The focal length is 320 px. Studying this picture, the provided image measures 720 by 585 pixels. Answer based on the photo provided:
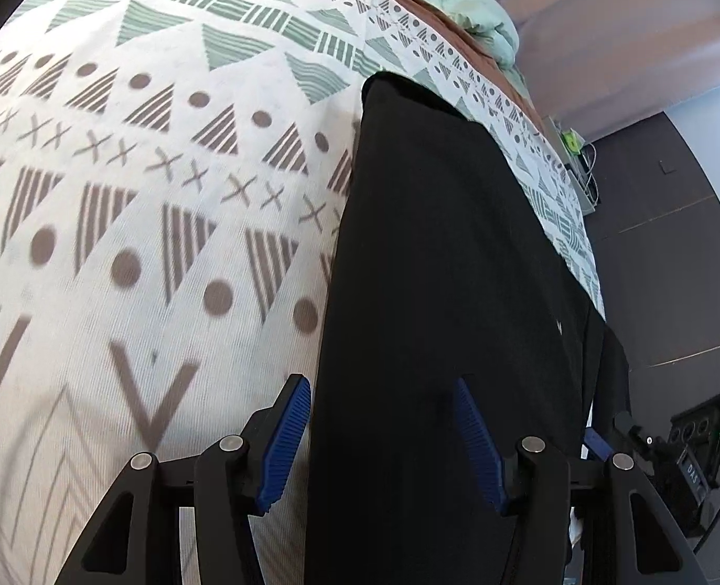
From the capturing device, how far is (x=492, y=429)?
81 millimetres

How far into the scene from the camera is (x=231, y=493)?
2.25 inches

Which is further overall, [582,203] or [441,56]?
[582,203]

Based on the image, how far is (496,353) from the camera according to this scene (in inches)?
7.05

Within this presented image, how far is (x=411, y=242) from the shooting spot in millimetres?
168

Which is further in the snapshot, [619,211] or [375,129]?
[619,211]

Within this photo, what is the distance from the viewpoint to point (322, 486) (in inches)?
4.53

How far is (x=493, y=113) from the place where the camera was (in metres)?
0.480

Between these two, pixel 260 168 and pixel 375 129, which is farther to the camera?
pixel 375 129

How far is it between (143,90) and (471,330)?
0.797 ft

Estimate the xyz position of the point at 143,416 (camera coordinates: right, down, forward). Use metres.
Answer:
(-0.085, 0.047, 0.098)

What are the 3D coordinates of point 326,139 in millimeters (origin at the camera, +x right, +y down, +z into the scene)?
(-25, -106, 207)

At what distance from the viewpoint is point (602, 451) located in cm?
21.7

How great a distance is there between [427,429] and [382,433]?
2.3 cm

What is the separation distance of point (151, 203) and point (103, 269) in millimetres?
39

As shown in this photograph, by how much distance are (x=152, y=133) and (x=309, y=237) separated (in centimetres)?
10.9

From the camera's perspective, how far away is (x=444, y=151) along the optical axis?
21.9 centimetres
